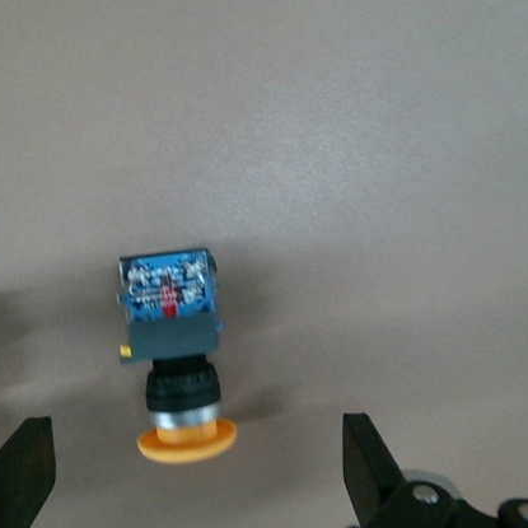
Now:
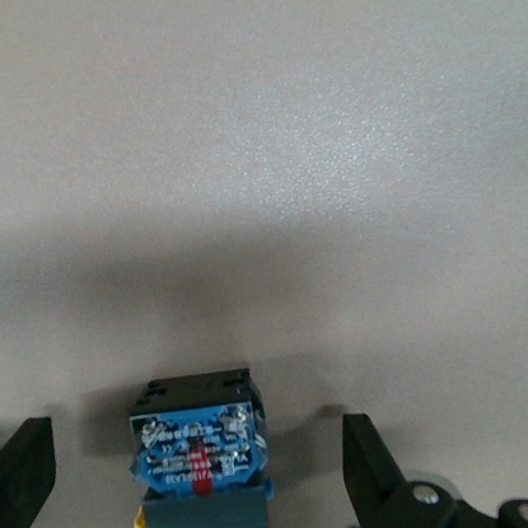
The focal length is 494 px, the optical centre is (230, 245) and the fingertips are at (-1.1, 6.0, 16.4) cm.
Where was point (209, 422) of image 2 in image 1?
[175, 265]
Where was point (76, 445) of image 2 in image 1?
[76, 305]
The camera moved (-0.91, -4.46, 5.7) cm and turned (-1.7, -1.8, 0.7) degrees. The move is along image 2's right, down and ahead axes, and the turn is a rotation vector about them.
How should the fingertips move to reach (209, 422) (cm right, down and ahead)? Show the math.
In image 1: (175, 265)
Lens distortion: small
Corrected for the turn = (175, 265) rotated by (1.7, 1.8, -0.7) degrees = (191, 251)
Parallax in y = 251 - 422 = -171 px
Pixels from centre = 251 - 245 = 6 px
Depth = (focal length · move down - pixels from centre · move ahead) / parallax = (494 · (-4.46) - 6 · 5.7) / (-171) = (-2203.24 - 34.2) / (-171) = -2237.44 / (-171) = 13.1 cm
Right of the camera = (x - centre x) · depth / focal length = (209 - 230) · 13.1 / 494 = -0.6 cm
Down from the camera = (y - centre y) · depth / focal length = (422 - 245) · 13.1 / 494 = 4.7 cm
From the fingertips = (right, down, depth) - fingertips = (-0.6, 4.7, 13.1) - (-1.1, 6.0, 16.4) = (0.5, -1.3, -3.3) cm
Would the fingertips close on that exact spot? maybe
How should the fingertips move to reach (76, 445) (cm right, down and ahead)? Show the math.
In image 1: (76, 305)
Lens distortion: small
Corrected for the turn = (76, 305) rotated by (1.7, 1.8, -0.7) degrees = (94, 291)
Parallax in y = 291 - 445 = -154 px
Pixels from centre = 291 - 245 = 46 px
Depth = (focal length · move down - pixels from centre · move ahead) / parallax = (494 · (-4.46) - 46 · 5.7) / (-154) = (-2203.24 - 262.2) / (-154) = -2465.44 / (-154) = 16.0 cm
Right of the camera = (x - centre x) · depth / focal length = (76 - 230) · 16.0 / 494 = -5.0 cm
Down from the camera = (y - centre y) · depth / focal length = (445 - 245) · 16.0 / 494 = 6.5 cm
From the fingertips = (right, down, depth) - fingertips = (-5.0, 6.5, 16.0) - (-1.1, 6.0, 16.4) = (-3.9, 0.5, -0.4) cm
Would the fingertips close on that exact spot? maybe
